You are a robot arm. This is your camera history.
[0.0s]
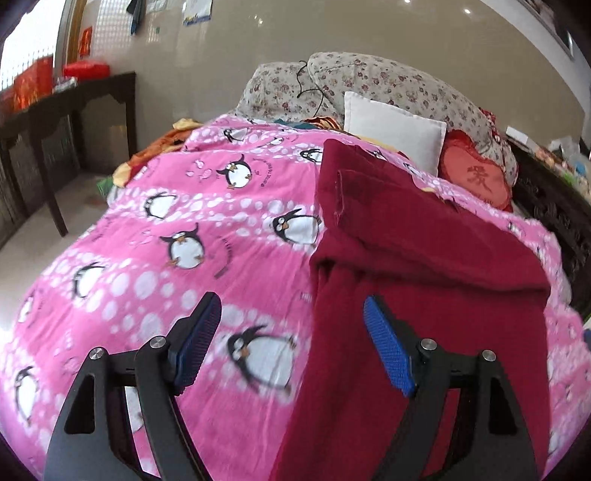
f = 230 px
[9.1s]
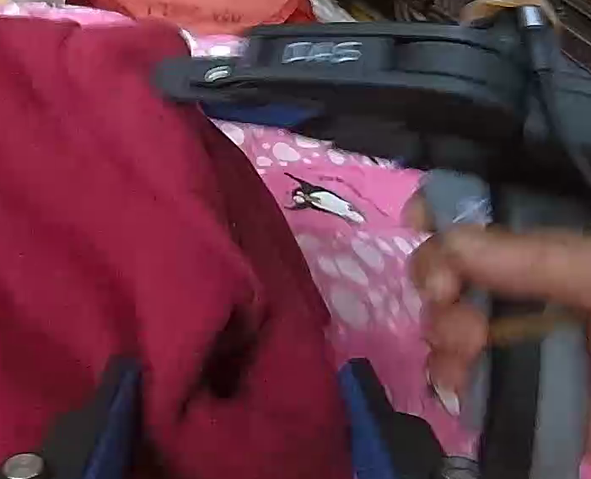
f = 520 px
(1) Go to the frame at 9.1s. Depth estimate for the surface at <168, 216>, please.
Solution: 15.1 cm
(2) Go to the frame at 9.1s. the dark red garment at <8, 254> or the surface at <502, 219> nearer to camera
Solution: the dark red garment at <8, 254>
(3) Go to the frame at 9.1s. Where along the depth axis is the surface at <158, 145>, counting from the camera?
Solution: 16.5 cm
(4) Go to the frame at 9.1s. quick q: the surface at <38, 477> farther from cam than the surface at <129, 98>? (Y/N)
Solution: N
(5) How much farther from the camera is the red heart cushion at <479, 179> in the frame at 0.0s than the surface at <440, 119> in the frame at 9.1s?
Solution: 52.6 cm
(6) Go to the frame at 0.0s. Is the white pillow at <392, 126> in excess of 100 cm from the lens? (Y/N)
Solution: N
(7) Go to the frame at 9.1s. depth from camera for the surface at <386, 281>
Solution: 28.0 cm
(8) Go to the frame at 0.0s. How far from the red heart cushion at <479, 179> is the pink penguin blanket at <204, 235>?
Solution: 93.9 cm
